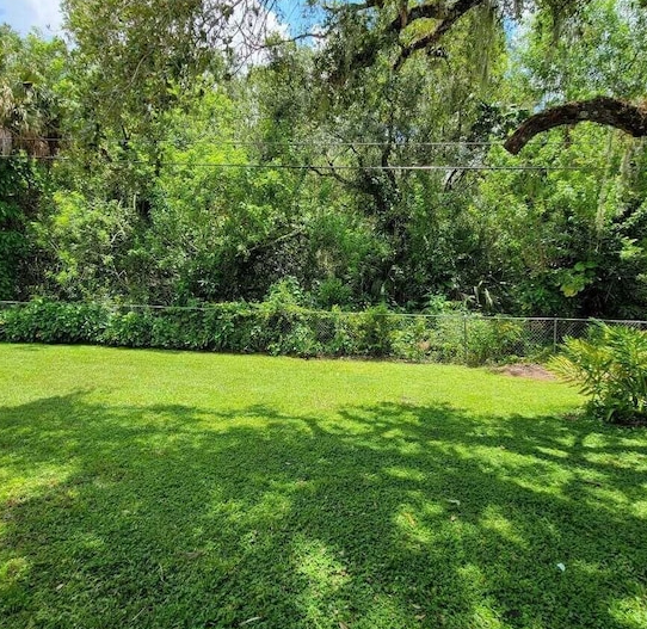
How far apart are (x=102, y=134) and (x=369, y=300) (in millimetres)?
8695

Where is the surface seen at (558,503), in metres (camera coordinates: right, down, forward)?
(1.55, 1.24, 3.08)

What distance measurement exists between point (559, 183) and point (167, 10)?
9.07 meters

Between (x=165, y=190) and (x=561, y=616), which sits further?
(x=165, y=190)

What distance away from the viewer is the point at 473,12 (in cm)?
467

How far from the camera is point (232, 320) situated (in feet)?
32.1

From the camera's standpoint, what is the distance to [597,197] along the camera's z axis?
379 inches

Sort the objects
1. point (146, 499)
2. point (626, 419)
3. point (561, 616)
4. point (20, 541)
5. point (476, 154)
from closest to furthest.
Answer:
1. point (561, 616)
2. point (20, 541)
3. point (146, 499)
4. point (626, 419)
5. point (476, 154)

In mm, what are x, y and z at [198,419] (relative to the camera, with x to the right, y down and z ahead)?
(-1331, 1117, 4837)

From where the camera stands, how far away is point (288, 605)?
2.02 m

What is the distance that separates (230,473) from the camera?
3.41m

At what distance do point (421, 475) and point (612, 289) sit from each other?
357 inches

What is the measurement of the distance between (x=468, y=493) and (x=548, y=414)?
9.33ft

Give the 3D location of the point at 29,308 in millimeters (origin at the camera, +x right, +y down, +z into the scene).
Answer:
(-6590, -135, 10036)

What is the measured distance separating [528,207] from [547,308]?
2.33m

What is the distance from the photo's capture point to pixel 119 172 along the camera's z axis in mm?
11398

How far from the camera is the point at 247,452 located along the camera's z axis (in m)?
3.84

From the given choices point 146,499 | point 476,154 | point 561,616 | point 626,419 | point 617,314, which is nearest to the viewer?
point 561,616

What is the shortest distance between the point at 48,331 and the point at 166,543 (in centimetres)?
921

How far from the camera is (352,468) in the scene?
3.59 meters

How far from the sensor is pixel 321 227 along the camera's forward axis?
11.8 m

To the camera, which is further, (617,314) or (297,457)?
(617,314)

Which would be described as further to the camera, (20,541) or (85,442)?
(85,442)
